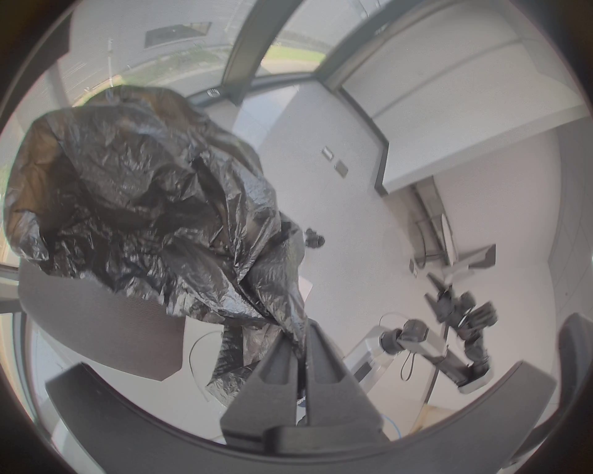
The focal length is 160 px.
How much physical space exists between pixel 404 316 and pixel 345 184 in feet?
4.802

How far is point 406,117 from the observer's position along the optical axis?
5.144 ft

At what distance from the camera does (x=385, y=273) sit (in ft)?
4.175

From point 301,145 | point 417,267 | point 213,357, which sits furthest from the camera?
point 417,267

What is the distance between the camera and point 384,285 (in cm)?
122.6

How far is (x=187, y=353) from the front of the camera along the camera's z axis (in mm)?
463

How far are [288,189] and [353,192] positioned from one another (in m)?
0.624

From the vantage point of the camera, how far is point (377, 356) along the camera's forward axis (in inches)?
16.81

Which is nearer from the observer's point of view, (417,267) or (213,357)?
(213,357)

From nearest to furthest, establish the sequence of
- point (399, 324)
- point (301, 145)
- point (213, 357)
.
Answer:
point (213, 357) → point (301, 145) → point (399, 324)

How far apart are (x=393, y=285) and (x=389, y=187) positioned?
3.064ft

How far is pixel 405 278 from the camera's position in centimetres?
149.3

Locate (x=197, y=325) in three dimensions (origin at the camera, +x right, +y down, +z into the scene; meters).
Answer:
(-0.388, 0.338, 0.513)

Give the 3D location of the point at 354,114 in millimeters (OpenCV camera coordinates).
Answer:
(768, -1670, 1747)

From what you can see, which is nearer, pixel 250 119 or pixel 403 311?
pixel 250 119

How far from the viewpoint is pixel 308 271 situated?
84.7 centimetres

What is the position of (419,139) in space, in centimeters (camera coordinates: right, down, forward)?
(139.5, -112.3, 135.4)

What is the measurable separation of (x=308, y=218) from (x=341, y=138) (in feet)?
3.348

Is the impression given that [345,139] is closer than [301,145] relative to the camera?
No

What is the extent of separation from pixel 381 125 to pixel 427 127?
26.94 inches

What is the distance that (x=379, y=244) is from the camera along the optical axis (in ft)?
4.242

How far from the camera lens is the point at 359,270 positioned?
107.6 cm

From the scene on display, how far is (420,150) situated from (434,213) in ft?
4.775
